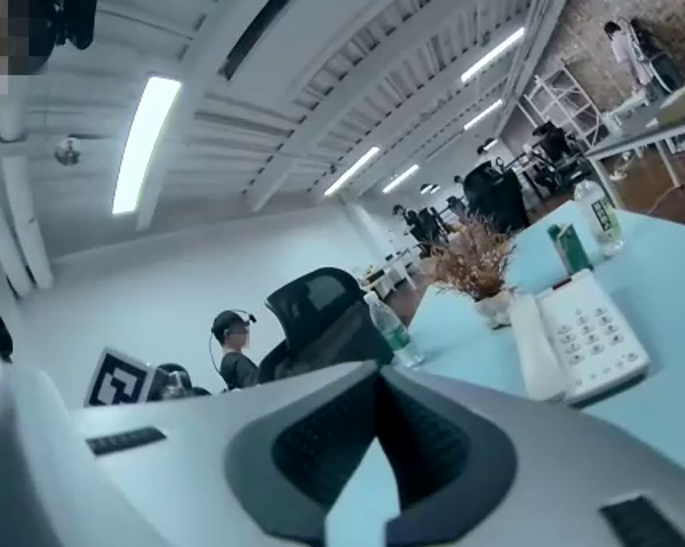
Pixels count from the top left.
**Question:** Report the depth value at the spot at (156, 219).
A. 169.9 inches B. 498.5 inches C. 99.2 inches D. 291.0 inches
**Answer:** C

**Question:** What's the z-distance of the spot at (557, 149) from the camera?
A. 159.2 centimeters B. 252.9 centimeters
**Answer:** B

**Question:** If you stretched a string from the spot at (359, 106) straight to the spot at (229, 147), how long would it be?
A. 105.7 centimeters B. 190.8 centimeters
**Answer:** B

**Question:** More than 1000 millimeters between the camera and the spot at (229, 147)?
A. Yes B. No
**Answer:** A

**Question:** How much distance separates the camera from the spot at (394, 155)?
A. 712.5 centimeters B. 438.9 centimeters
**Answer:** B

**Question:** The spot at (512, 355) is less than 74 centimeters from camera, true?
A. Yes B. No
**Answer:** A

